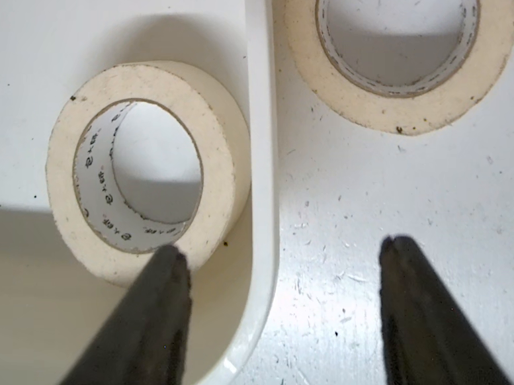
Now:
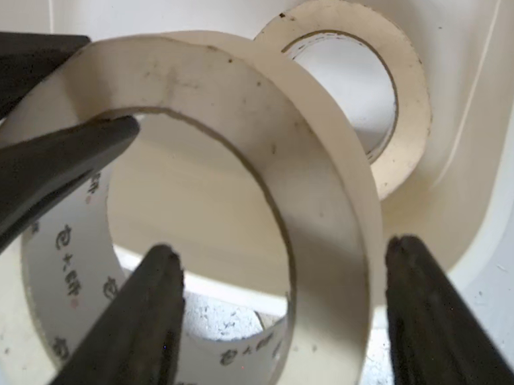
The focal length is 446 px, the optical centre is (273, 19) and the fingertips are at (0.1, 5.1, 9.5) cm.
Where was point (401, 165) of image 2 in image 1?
[217, 217]
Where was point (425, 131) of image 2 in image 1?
[230, 175]
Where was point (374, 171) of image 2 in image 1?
[183, 241]
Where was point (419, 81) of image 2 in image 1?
[213, 127]
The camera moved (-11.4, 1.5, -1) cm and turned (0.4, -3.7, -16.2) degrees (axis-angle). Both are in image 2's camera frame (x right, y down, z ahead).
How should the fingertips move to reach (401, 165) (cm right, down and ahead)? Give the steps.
In image 1: (217, 217)
Lens distortion: small
With the camera's turn undone = (217, 217) rotated by (-0.4, 3.7, 16.2) degrees = (193, 199)
Parallax in x = 193 - 401 = -208 px
Pixels from centre = 193 - 273 = -80 px
Depth = (focal length * move right - pixels from centre * move ahead) / parallax = (446 * (-11.4) - (-80) * (-1)) / (-208) = (-5084.4 - 80) / (-208) = -5164.4 / (-208) = 24.8 cm
Right of the camera: about 7.1 cm
Down from the camera: about 7.6 cm
Offset = (right, down, depth) - fingertips = (7.1, 7.6, 24.8) - (0.1, 5.1, 9.5) = (7.0, 2.5, 15.3) cm
Would closing now pinch that exact spot? no
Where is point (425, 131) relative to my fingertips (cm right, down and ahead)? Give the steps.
In image 1: (230, 175)
Lens distortion: small
With the camera's turn undone = (230, 175) rotated by (-0.4, 3.7, 16.2) degrees = (217, 163)
Parallax in x = 217 - 425 = -208 px
Pixels from centre = 217 - 273 = -56 px
Depth = (focal length * move right - pixels from centre * move ahead) / parallax = (446 * (-11.4) - (-56) * (-1)) / (-208) = (-5084.4 - 56) / (-208) = -5140.4 / (-208) = 24.7 cm
Right of the camera: about 8.4 cm
Down from the camera: about 5.8 cm
Offset = (right, down, depth) - fingertips = (8.4, 5.8, 24.7) - (0.1, 5.1, 9.5) = (8.3, 0.7, 15.2) cm
Would closing now pinch that exact spot? no
